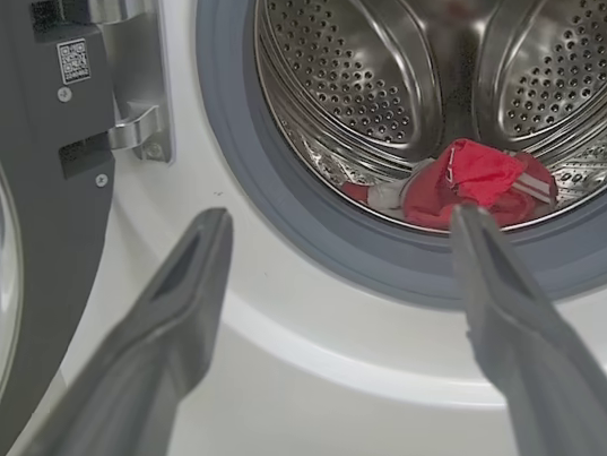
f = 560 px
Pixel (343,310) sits 43.0 cm from the camera.
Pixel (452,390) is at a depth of 43.5 cm.
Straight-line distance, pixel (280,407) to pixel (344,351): 7.6 cm.
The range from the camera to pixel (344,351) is 44.8 cm.
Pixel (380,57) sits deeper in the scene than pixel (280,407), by 21.9 cm.
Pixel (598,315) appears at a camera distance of 38.2 cm.
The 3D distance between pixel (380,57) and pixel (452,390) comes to 43.1 cm.
